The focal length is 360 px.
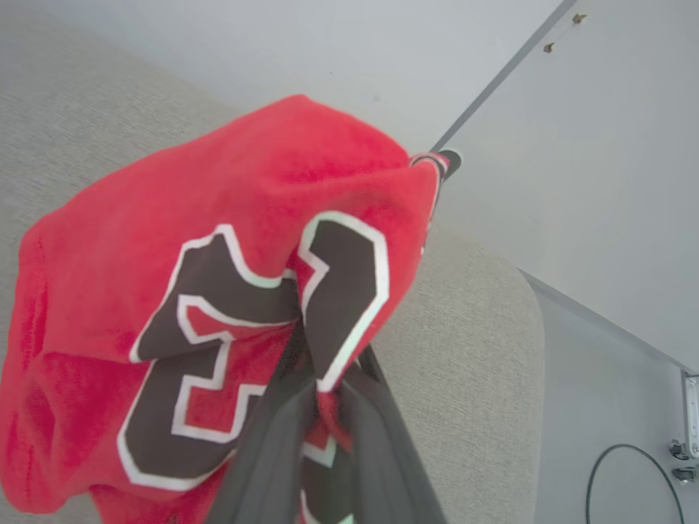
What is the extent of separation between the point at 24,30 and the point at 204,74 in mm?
260

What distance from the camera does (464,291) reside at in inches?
14.02

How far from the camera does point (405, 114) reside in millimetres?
505

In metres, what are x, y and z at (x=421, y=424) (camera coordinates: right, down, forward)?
(0.056, 0.126, 0.282)

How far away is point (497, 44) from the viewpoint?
1.327 ft

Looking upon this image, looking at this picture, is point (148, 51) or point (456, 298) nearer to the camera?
point (456, 298)

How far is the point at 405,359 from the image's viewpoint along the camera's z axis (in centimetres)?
29.4

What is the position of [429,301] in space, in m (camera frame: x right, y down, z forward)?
(0.072, 0.036, 0.329)

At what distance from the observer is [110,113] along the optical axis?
0.855 ft

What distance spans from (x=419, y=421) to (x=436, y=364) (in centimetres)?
4.9

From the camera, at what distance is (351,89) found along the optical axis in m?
0.484

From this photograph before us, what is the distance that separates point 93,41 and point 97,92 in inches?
2.53

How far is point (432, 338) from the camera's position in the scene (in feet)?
1.038

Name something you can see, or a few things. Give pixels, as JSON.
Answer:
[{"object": "garment", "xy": [207, 240]}]

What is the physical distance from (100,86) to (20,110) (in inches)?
2.40

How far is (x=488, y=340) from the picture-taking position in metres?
0.347

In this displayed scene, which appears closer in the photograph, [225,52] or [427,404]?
[427,404]

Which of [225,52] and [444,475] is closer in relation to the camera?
[444,475]
